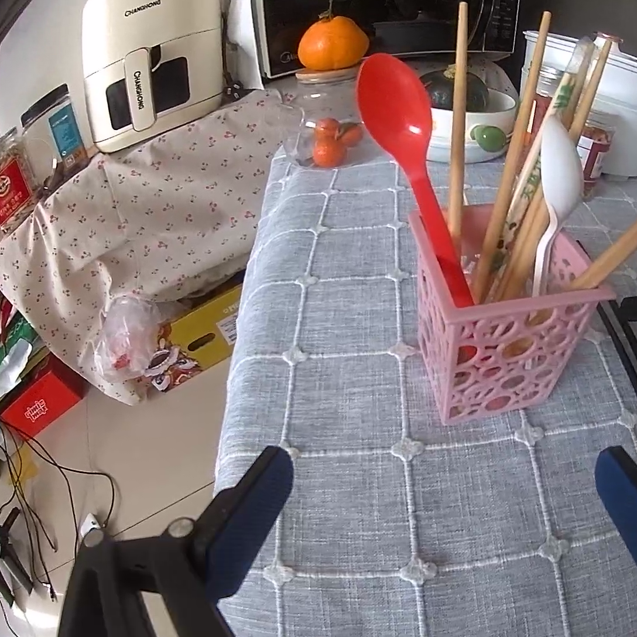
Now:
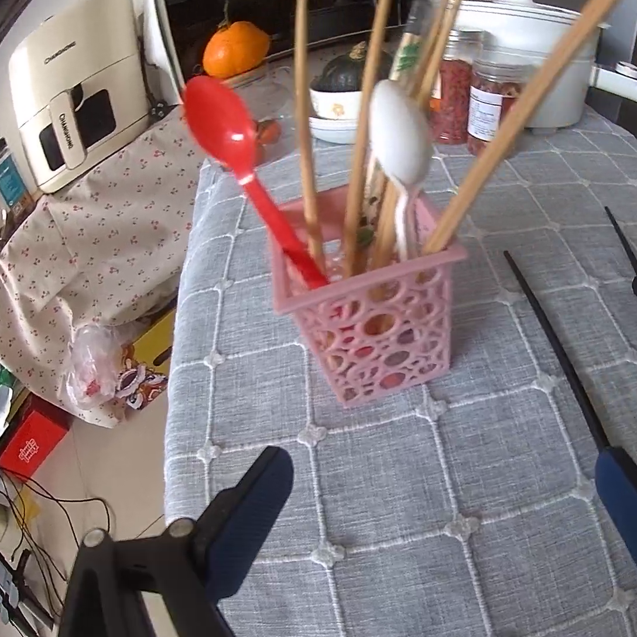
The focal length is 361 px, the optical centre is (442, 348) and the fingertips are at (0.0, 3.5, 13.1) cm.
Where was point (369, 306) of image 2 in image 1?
[519, 329]
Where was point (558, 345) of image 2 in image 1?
out of view
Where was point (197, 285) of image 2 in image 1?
[274, 275]
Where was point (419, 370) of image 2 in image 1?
[523, 396]
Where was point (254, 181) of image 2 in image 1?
[425, 180]
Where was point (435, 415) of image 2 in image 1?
[533, 441]
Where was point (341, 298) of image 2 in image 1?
[501, 317]
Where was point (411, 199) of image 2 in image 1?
[556, 232]
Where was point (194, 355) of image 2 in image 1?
[270, 348]
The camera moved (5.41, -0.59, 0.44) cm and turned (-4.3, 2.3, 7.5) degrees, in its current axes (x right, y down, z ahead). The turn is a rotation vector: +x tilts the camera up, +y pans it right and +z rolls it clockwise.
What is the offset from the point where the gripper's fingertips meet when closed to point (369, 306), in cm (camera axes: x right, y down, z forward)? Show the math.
In image 1: (519, 329)
Lens distortion: small
Without the rotation = (519, 329) rotated by (4.3, -2.3, -7.5) degrees = (500, 293)
Disparity in x = 500 − 369 = 131 px
Pixels from centre = 500 − 442 = 58 px
Depth = (focal length × move right − pixels from centre × move ahead) ÷ disparity = (361 × 5.41 − 58 × 0.44) ÷ 131 = (1953.01 − 25.52) ÷ 131 = 1927.49 ÷ 131 = 14.7 cm
Right of the camera = (x − centre x) × depth ÷ focal length = (369 − 442) × 14.7 ÷ 361 = -3.0 cm
Down from the camera = (y − centre y) × depth ÷ focal length = (306 − 348) × 14.7 ÷ 361 = -1.7 cm
Offset = (right, down, depth) − fingertips = (-3.0, -1.7, 14.7) − (0.0, 3.5, 13.1) = (-3.0, -5.2, 1.6) cm
Between the fingers? no
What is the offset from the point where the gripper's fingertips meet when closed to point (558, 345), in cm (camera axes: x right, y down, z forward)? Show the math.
In image 1: out of view, so can't triangulate
Estimated depth ≈ 22.5 cm
Right of the camera ≈ 7.5 cm
Down from the camera ≈ -0.2 cm
Offset = (right, down, depth) − fingertips = (7.5, -0.2, 22.5) − (0.0, 3.5, 13.1) = (7.5, -3.7, 9.4) cm
Between the fingers? no
